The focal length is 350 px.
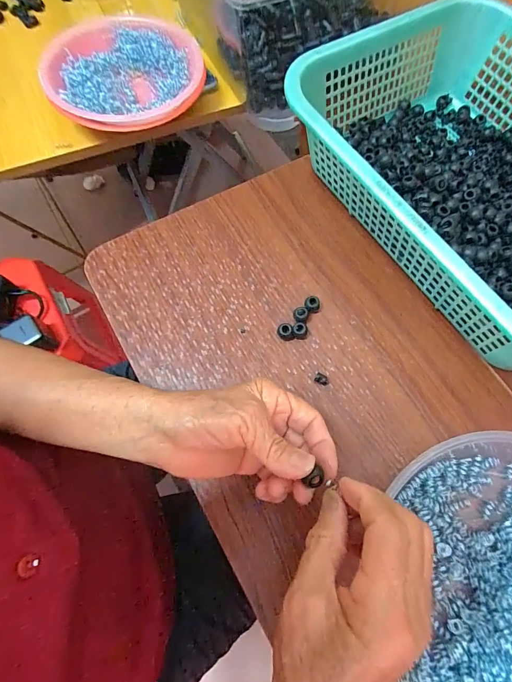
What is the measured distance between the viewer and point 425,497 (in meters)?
0.268

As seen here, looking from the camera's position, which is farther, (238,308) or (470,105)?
(470,105)

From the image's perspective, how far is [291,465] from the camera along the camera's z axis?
22.6cm

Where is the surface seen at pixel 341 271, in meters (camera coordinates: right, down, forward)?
(0.096, -0.076, 0.364)

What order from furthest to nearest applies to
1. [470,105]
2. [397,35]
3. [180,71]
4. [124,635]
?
[180,71], [470,105], [397,35], [124,635]

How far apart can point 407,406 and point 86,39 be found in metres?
0.667

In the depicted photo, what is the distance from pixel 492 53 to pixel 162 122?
0.420m

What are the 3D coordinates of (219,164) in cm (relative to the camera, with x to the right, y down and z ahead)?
(-7.4, -41.7, 82.6)

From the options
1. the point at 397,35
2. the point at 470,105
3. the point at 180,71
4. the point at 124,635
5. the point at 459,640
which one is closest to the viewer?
the point at 459,640

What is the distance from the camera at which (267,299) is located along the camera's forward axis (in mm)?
357

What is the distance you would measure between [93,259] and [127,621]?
337 mm

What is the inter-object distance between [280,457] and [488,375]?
0.231 m

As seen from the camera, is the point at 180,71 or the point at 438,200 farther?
the point at 180,71

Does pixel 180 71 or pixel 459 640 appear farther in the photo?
pixel 180 71

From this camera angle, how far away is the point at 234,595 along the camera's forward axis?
1.274 feet

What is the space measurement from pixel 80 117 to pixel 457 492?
574 mm

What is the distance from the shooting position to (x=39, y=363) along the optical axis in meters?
0.303

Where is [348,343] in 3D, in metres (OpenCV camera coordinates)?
(0.096, 0.001, 0.337)

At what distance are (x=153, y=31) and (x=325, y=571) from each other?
0.663 meters

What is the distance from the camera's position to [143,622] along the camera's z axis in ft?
1.106

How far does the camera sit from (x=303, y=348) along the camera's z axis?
1.103 ft

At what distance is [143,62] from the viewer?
509mm

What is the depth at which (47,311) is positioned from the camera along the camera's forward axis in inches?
27.35
